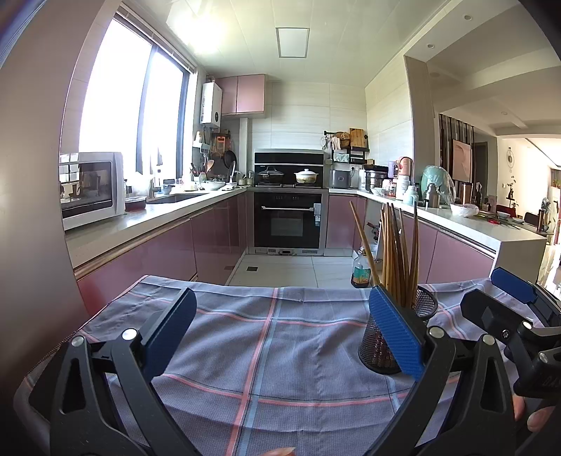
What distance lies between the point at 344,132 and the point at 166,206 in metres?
2.469

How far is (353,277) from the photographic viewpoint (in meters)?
1.810

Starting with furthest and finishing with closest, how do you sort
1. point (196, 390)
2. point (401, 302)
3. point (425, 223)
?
1. point (425, 223)
2. point (401, 302)
3. point (196, 390)

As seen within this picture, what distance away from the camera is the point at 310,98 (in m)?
2.593

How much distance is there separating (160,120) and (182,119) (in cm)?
39.9

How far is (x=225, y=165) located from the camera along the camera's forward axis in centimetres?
266.0

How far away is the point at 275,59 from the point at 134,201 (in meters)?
2.156

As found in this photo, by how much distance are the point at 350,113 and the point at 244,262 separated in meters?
2.410

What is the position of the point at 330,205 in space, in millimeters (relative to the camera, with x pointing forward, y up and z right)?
(2351, 233, 532)

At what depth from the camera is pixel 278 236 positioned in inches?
98.18

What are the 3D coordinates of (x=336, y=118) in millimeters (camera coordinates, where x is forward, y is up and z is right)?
(2643, 1484, 737)

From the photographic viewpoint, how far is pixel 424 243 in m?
0.996

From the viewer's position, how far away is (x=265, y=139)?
2.769 metres

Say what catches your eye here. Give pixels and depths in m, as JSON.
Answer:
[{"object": "holder", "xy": [375, 349], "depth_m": 0.215}, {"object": "oven", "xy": [288, 225], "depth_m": 2.452}, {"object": "chopsticks", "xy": [396, 253], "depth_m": 0.265}]

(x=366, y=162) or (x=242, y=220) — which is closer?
(x=242, y=220)

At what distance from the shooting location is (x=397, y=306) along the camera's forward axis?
8.8 cm

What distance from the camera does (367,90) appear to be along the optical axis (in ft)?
7.963

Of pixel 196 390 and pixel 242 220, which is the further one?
pixel 242 220
